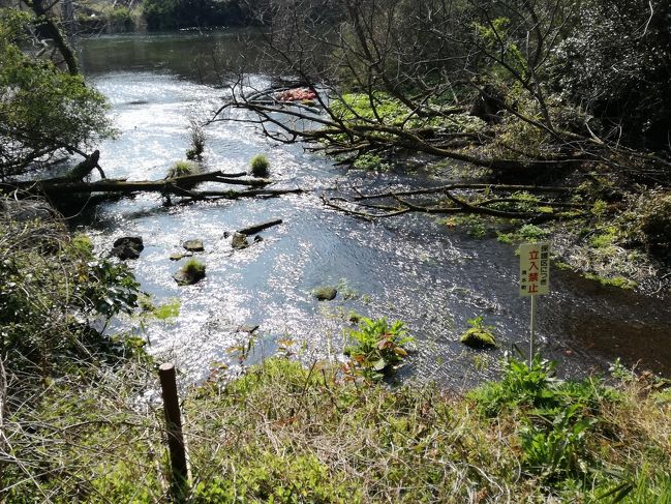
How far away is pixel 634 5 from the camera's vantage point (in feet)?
31.2

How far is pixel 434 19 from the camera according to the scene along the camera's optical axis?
1525 cm

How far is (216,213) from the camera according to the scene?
33.8ft

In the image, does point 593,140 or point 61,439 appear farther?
point 593,140

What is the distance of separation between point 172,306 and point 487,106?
780 centimetres

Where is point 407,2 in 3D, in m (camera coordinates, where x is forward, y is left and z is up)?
(16.72, -2.22, 7.65)

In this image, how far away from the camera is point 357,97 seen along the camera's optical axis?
16.2 meters

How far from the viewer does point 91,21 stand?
100ft

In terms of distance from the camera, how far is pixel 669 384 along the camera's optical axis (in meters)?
5.24

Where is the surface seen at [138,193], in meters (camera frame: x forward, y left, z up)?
(11.29, 4.10, 1.22)

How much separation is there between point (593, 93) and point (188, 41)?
24.0 m

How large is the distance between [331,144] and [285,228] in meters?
3.64

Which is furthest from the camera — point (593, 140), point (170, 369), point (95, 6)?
point (95, 6)

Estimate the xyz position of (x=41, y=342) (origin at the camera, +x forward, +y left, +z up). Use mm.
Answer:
(4549, 2453, -751)

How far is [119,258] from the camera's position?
8567mm

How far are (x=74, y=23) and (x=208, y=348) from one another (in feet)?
60.1

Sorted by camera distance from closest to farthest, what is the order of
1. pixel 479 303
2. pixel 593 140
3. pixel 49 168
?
pixel 479 303, pixel 593 140, pixel 49 168

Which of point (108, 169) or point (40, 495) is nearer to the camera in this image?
point (40, 495)

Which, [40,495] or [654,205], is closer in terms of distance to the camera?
[40,495]

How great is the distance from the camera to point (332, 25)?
20109mm

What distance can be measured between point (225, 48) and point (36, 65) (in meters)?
15.7

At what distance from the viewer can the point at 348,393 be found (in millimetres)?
4672

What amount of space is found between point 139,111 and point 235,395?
46.3 feet
